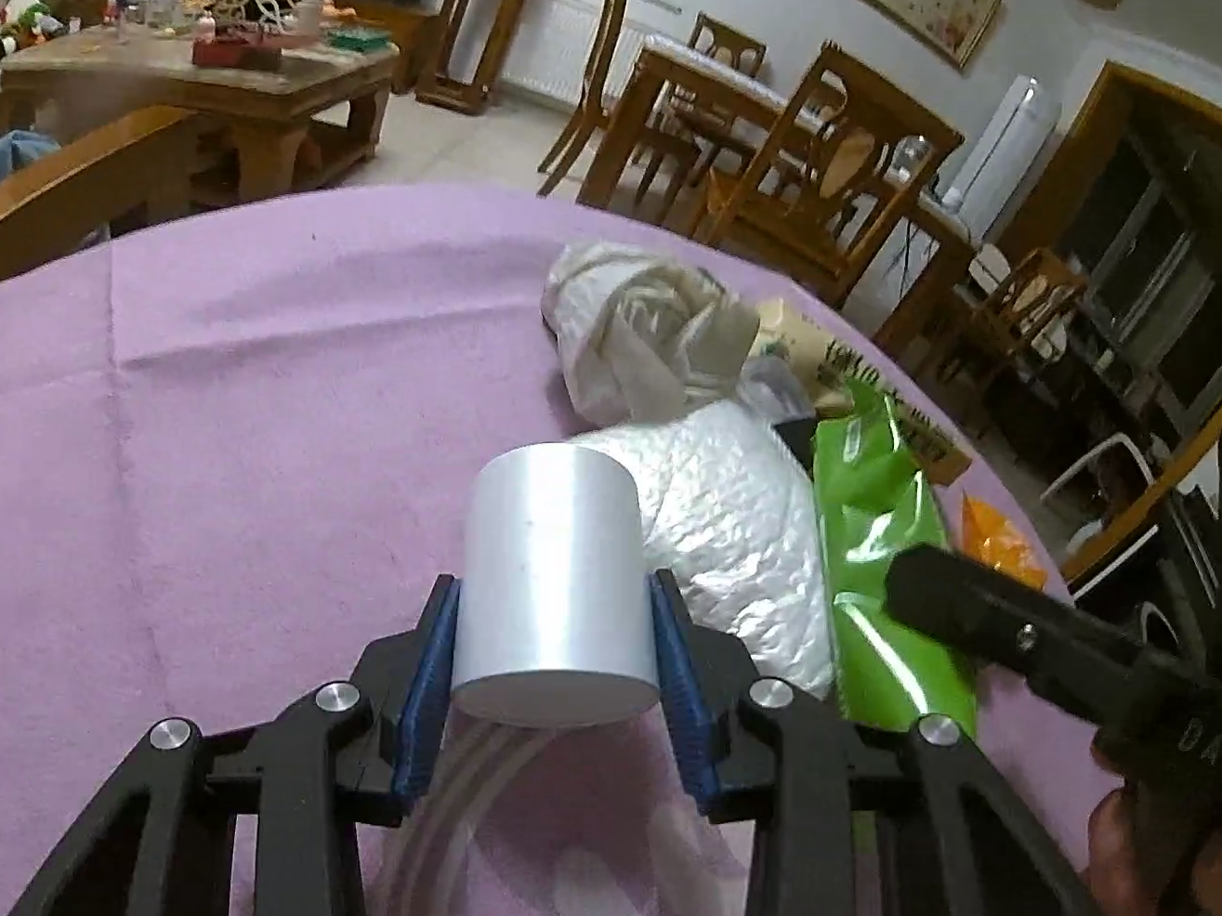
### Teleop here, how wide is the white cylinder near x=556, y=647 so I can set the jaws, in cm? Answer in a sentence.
To grasp the white cylinder near x=556, y=647, the gripper must open about 3.5 cm.

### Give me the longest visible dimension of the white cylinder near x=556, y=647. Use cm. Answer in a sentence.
Along its longest axis, the white cylinder near x=556, y=647 measures 5.8 cm.

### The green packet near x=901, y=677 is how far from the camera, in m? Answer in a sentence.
The camera sees the green packet near x=901, y=677 at a depth of 0.101 m.

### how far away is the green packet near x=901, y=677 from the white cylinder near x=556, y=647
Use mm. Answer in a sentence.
Taking depth into account, the white cylinder near x=556, y=647 and the green packet near x=901, y=677 are 77 mm apart.

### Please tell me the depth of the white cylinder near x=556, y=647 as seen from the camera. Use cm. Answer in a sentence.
The white cylinder near x=556, y=647 appears at a camera distance of 9.1 cm.

